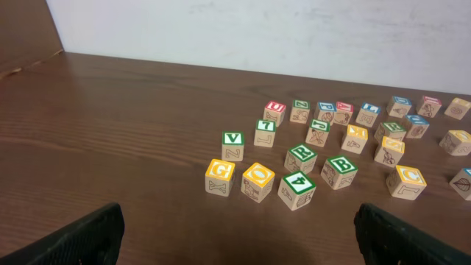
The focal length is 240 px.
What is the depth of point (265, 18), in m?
0.535
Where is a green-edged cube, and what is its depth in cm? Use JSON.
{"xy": [296, 188], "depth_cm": 27.2}
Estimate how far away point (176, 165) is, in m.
0.329
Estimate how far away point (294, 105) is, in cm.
42.2
